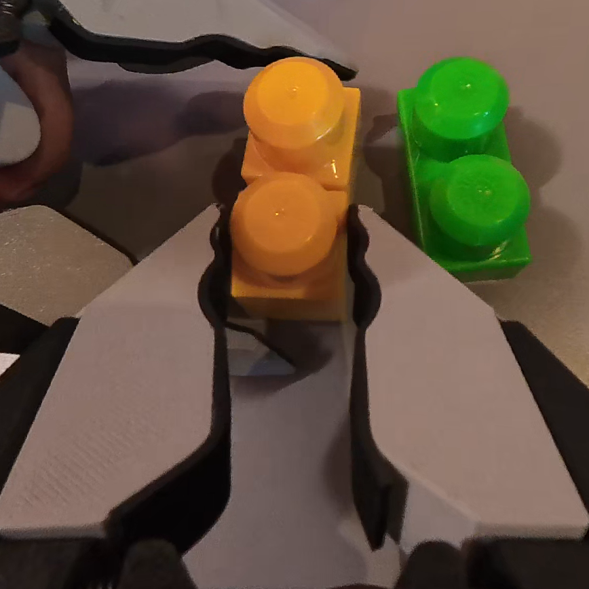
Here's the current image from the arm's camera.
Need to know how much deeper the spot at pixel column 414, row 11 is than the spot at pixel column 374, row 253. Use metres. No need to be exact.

0.09 m

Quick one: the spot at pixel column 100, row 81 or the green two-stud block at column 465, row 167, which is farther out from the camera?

the spot at pixel column 100, row 81

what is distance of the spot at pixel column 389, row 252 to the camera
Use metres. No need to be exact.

0.11 m

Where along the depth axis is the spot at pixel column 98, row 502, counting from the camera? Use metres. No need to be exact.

0.07 m

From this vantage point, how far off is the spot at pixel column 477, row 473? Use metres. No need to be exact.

0.07 m

